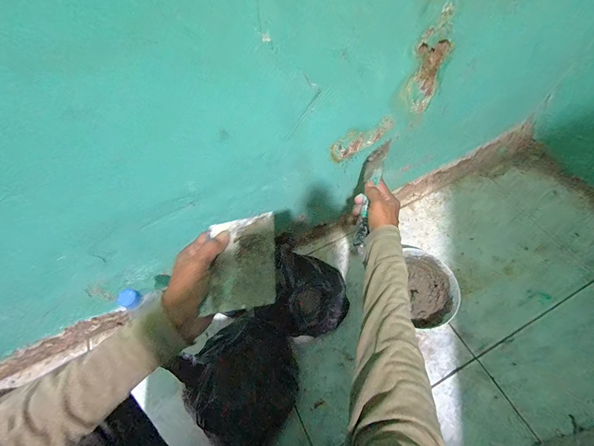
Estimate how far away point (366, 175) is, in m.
0.497
